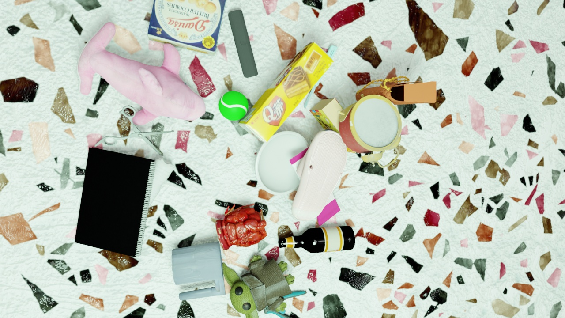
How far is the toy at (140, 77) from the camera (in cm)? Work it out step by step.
Edges: (85, 45), (204, 113)
Real size across the view ~ 27.4 cm
Size in the image = sqrt((204 - 85)**2 + (113 - 45)**2) = 137 px
Focal length ~ 410 px
Distance from the camera = focal length * real size / size in the image = 410 * 27.4 / 137 = 82.0 cm
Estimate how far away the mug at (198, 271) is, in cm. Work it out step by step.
Edges: (194, 245), (201, 297)
Real size across the view ~ 11.7 cm
Size in the image = sqrt((201 - 194)**2 + (297 - 245)**2) = 52 px
Distance from the camera = focal length * real size / size in the image = 410 * 11.7 / 52 = 92.2 cm
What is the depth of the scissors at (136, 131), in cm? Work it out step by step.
Edges: (94, 146), (173, 131)
Real size across the view ~ 16.8 cm
Size in the image = sqrt((173 - 94)**2 + (146 - 131)**2) = 80 px
Distance from the camera = focal length * real size / size in the image = 410 * 16.8 / 80 = 86.1 cm
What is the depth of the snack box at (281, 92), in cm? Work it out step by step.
Edges: (323, 50), (251, 133)
Real size across the view ~ 24.2 cm
Size in the image = sqrt((323 - 251)**2 + (133 - 50)**2) = 110 px
Distance from the camera = focal length * real size / size in the image = 410 * 24.2 / 110 = 90.2 cm
